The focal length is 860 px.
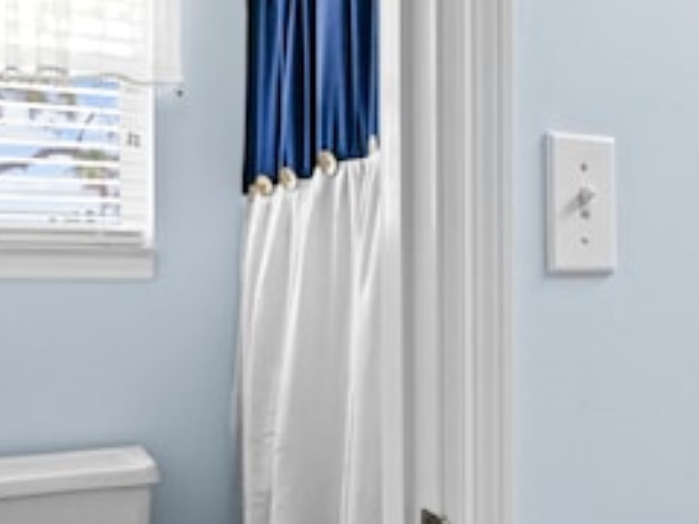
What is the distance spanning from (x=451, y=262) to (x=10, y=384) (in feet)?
5.67

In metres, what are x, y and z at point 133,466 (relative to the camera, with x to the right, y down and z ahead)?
(-0.50, 0.48, 2.11)

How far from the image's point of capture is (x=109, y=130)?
233cm

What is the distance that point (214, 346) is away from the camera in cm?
241

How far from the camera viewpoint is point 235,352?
2.42 m

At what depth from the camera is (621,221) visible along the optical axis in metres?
0.83

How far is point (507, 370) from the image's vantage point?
2.50ft

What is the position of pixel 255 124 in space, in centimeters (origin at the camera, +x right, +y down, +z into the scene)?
(-24, -37, 235)

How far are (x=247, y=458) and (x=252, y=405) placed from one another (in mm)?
141

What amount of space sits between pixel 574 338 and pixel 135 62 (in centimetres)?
177

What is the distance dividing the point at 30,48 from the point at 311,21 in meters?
0.71

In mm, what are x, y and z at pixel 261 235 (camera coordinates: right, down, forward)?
(-211, -66, 2230)

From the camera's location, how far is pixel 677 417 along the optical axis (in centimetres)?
85

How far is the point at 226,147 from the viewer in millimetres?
2414

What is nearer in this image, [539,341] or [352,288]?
[539,341]

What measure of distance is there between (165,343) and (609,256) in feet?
5.66

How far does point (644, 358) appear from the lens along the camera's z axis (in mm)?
840

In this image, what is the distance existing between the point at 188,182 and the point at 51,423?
2.30 ft

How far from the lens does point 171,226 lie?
7.77ft

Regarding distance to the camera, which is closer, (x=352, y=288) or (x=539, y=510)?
(x=539, y=510)
